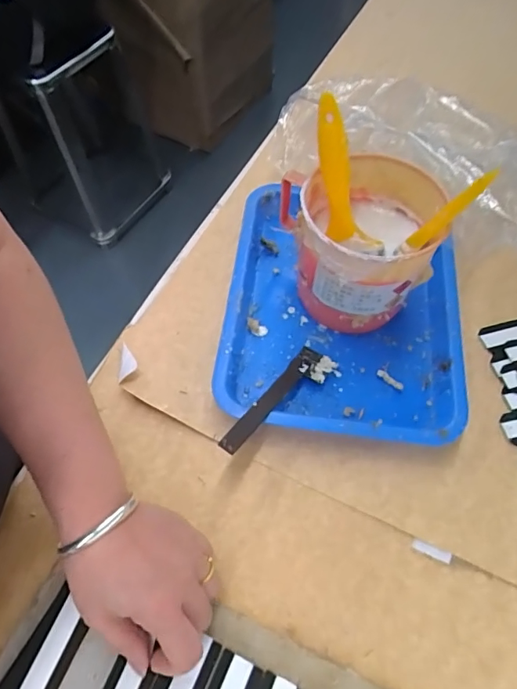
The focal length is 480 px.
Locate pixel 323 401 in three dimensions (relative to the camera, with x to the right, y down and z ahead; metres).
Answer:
(0.061, 0.053, 0.444)

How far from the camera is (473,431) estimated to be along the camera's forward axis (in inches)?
16.76

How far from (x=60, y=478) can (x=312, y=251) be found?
25.8 centimetres

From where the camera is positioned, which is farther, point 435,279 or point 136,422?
point 435,279

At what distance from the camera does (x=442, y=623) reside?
0.354 metres

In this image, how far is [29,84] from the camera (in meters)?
1.044

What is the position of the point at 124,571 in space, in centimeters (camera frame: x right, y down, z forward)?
(-8.3, 14.1, 29.7)

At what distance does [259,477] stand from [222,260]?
233 millimetres

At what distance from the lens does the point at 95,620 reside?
31.0 centimetres

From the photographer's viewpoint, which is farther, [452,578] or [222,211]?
[222,211]

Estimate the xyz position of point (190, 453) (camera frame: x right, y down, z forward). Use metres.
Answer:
(-0.059, 0.095, 0.416)

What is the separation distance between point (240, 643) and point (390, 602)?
0.116 meters

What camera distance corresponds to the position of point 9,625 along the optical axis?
351mm

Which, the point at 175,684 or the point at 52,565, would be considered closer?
the point at 175,684

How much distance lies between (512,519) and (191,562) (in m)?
0.260

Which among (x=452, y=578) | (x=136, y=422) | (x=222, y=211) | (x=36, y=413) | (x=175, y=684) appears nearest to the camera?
(x=36, y=413)

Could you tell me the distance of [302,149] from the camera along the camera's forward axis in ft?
1.789

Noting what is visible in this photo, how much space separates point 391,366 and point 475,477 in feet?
0.390

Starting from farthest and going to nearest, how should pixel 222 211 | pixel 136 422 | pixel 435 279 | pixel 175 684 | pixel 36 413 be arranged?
pixel 222 211, pixel 435 279, pixel 136 422, pixel 175 684, pixel 36 413

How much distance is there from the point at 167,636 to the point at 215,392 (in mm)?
184

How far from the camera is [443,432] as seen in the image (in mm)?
395

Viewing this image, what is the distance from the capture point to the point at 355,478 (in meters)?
0.405

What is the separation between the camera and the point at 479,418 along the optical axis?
16.99 inches
